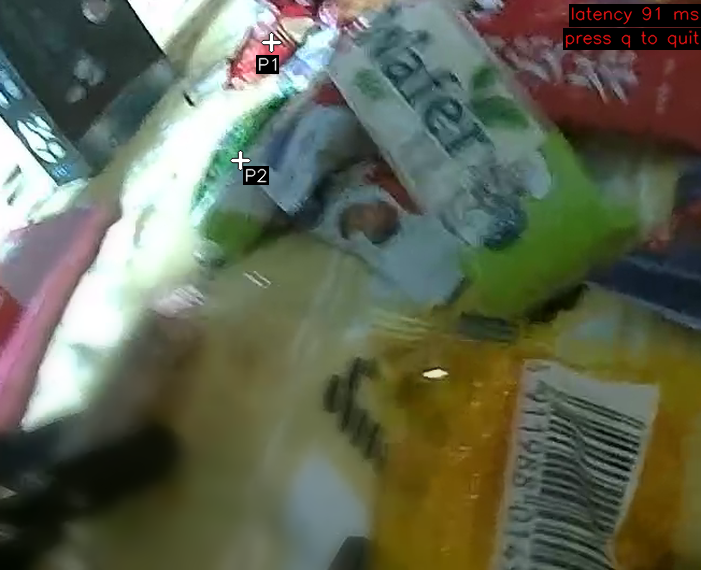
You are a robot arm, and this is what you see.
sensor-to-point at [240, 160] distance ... 25.3 cm
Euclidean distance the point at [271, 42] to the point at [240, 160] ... 12.6 cm
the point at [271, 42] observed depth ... 34.7 cm
